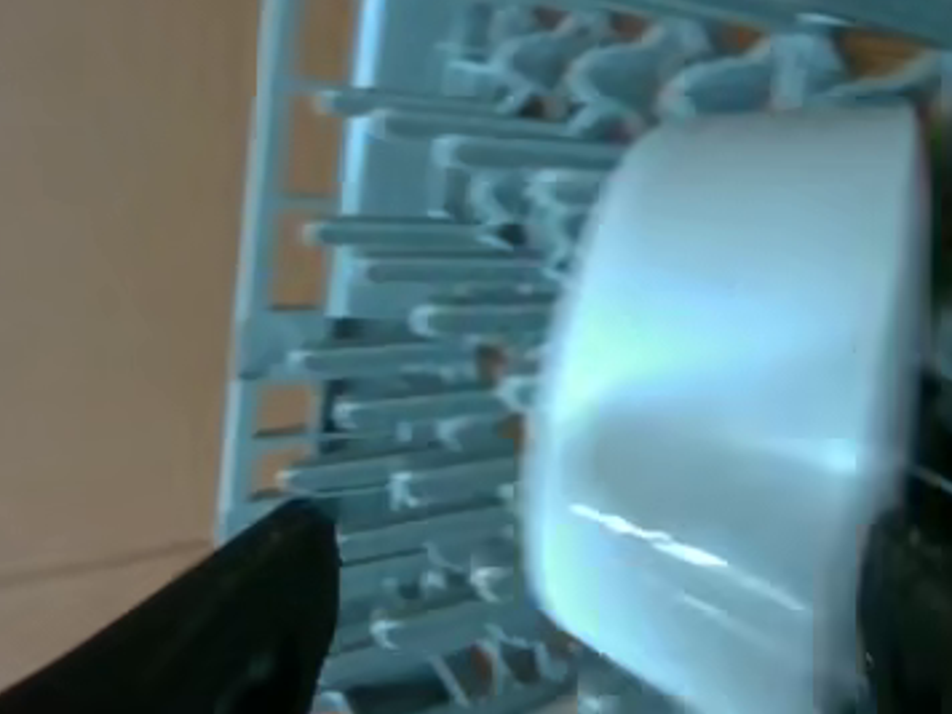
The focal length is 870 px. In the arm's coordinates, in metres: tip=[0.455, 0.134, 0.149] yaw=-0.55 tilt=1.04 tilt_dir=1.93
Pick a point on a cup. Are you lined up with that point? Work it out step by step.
Cup: at (720, 397)
Where the gripper would land if lowered vertically: (783, 511)
Gap right in the image ≈ -0.009 m
Gap up in the image ≈ 0.014 m
Image right, in the arm's axes = (cos(yaw), sin(yaw)) = (cos(-0.55), sin(-0.55)) = (0.853, -0.523)
Image up, in the arm's axes = (-sin(yaw), cos(yaw)) = (0.523, 0.853)
Move = gap right × image right + gap up × image up = -0.009 × (0.853, -0.523) + 0.014 × (0.523, 0.853) = (0.000, 0.017) m
Target = tip + move = (0.455, 0.134) + (0.000, 0.017) = (0.455, 0.151) m
Length of the move = √(0.000² + 0.017²) = 0.017 m
Lined up (within 0.02 m)? 0.017 < 0.02, so yes
